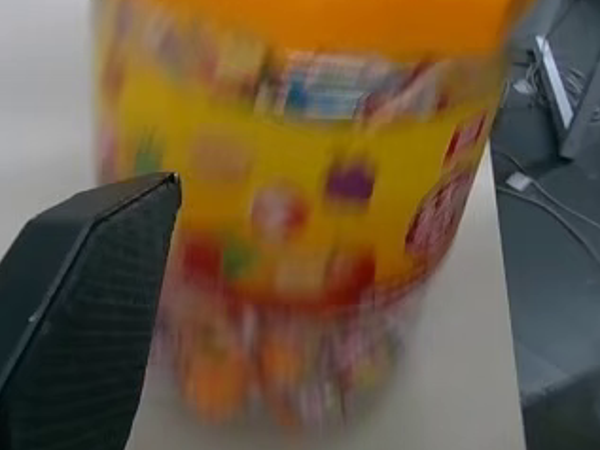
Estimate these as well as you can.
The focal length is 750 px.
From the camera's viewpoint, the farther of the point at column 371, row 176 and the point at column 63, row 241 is the point at column 371, row 176.
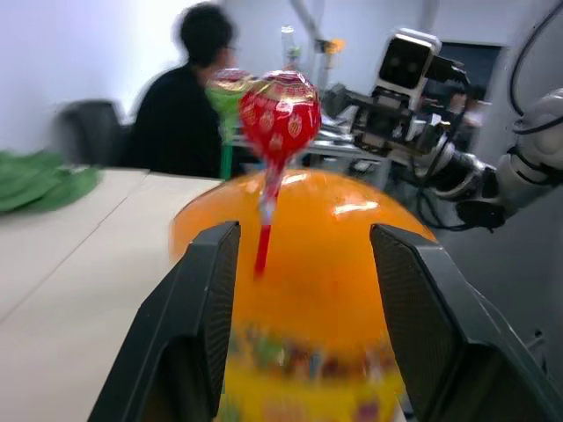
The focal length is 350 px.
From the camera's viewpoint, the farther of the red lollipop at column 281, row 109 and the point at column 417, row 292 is the red lollipop at column 281, row 109.
